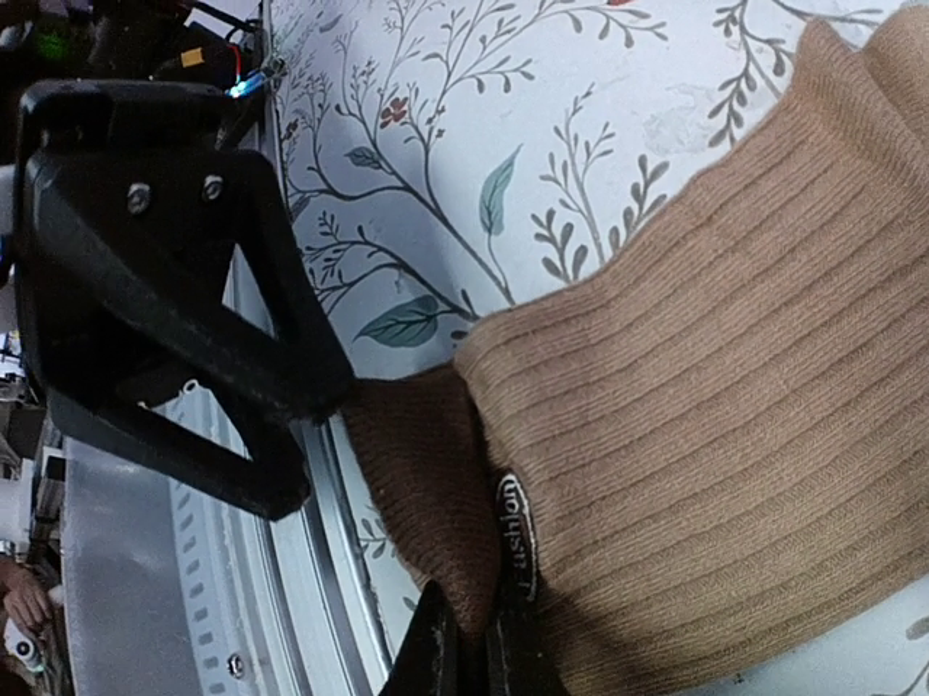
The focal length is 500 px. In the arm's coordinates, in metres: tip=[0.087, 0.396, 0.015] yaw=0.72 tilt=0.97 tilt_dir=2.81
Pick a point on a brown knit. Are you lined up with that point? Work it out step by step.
Brown knit: pixel (704, 412)
Spot straight below the gripper: (483, 595)
Gap right in the image: about 0.049 m
Gap up in the image: about 0.033 m
Image right, in the arm's axes = (cos(yaw), sin(yaw)) = (cos(0.72), sin(0.72)) = (0.752, 0.659)
Image up, in the arm's axes = (-sin(yaw), cos(yaw)) = (-0.659, 0.752)
Move = gap right * image right + gap up * image up = 0.049 * (0.752, 0.659) + 0.033 * (-0.659, 0.752) = (0.015, 0.057) m
Target = tip + move = (0.087, 0.396) + (0.015, 0.057) = (0.102, 0.453) m
Length of the move = sqrt(0.015^2 + 0.057^2) = 0.059 m
Lined up (within 0.02 m)? 0.059 >= 0.02, so no
